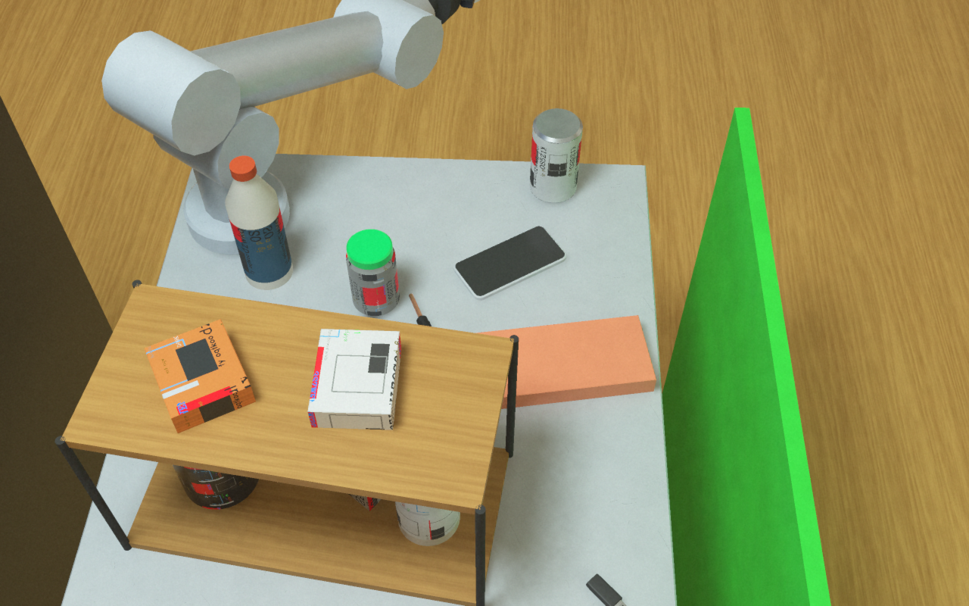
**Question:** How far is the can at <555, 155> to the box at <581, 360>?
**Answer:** roughly 1.0 ft

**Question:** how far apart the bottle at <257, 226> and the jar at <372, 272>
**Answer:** roughly 0.5 ft

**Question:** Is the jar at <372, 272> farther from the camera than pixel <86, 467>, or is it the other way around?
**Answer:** pixel <86, 467>

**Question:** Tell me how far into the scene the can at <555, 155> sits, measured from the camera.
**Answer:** roughly 4.5 ft

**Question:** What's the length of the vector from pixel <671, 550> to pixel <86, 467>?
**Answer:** roughly 3.7 ft

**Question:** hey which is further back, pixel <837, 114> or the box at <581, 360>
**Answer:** pixel <837, 114>

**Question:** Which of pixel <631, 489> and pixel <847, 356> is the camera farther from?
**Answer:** pixel <847, 356>

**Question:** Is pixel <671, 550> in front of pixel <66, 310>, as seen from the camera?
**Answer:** yes

